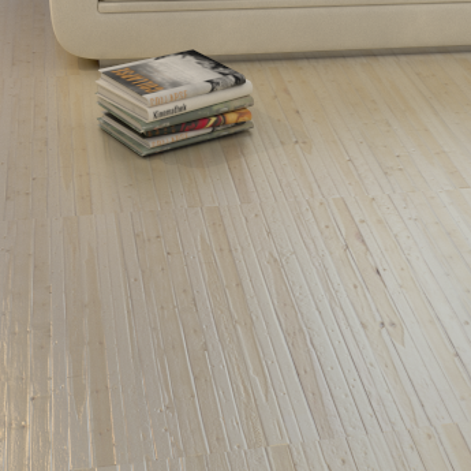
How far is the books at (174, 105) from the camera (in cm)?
313.8
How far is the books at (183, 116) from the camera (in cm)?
315.3
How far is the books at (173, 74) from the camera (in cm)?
312.1
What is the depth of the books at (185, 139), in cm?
318.1
